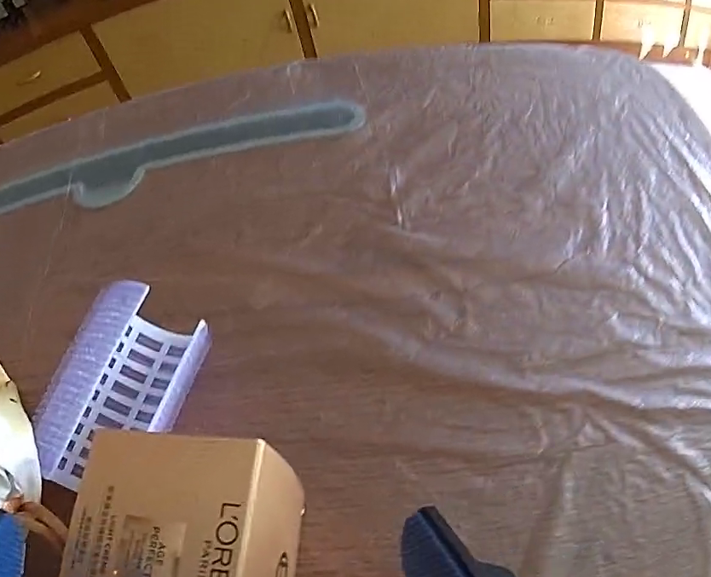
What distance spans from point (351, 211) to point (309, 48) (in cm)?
142.4

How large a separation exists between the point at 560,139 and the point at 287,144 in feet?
0.440

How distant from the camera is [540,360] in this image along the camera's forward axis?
0.175m

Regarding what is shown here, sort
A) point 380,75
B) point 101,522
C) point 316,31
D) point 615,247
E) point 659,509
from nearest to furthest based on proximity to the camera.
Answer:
point 101,522
point 659,509
point 615,247
point 380,75
point 316,31

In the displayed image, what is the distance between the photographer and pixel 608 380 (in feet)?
0.557

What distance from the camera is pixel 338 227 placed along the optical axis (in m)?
0.214

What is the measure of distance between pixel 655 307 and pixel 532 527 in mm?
101

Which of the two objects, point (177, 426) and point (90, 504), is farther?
point (177, 426)

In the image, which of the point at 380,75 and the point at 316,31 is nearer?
the point at 380,75

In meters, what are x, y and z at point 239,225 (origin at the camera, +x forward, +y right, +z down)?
(0.218, -0.048, -0.027)

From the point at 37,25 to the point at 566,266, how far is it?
1.645 metres

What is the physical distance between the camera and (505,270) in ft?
0.646

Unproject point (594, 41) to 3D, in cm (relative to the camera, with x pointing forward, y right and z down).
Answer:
(159.2, 89.7, -89.3)

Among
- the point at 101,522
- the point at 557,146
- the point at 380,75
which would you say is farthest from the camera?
the point at 380,75

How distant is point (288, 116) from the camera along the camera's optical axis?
0.855 feet

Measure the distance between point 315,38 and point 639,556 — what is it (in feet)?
5.073

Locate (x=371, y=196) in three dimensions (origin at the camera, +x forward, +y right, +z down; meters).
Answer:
(0.223, 0.008, -0.039)

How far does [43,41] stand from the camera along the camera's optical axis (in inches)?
46.90

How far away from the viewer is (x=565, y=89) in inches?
10.47

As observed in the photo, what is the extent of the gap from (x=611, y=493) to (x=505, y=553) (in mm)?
42

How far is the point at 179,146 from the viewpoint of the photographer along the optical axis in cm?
25.7

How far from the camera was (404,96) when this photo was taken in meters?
0.264

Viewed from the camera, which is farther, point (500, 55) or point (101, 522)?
point (500, 55)
